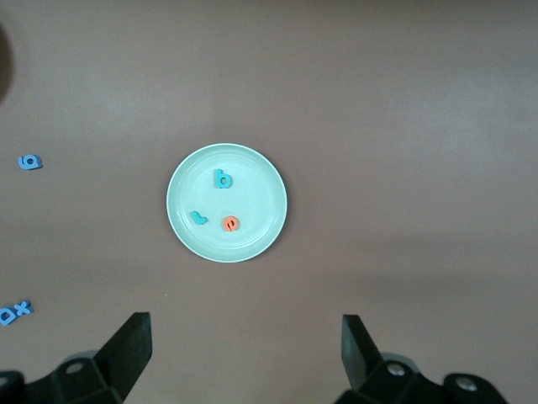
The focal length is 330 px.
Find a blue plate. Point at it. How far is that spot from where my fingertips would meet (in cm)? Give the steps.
Where the fingertips would meet: pixel (249, 321), depth ≈ 16.4 cm
Blue plate: pixel (227, 199), depth ≈ 55.3 cm
Forward = object depth - fingertip depth = 55.3 - 16.4 = 38.9 cm
Right of the fingertips ≈ -6.3 cm
Down from the fingertips ≈ -6.5 cm
Distance = sqrt(forward^2 + right^2 + down^2) = sqrt(38.9^2 + (-6.3)^2 + (-6.5)^2) = 39.9 cm
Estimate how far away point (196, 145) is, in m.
0.549
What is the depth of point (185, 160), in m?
0.525
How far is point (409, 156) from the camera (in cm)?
54.2
